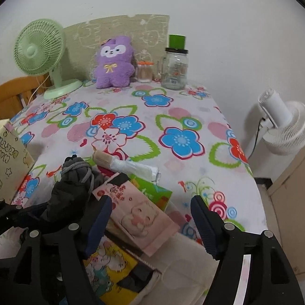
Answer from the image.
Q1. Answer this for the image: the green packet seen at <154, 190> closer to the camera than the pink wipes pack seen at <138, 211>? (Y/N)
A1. N

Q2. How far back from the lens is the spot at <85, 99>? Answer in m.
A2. 0.380 m

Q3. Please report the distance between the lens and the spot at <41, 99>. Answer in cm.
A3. 43.1 cm

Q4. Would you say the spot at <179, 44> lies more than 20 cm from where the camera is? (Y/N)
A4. Y

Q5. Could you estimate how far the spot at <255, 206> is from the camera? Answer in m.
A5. 0.161 m

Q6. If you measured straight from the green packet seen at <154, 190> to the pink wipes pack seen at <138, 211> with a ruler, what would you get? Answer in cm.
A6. 3.1 cm

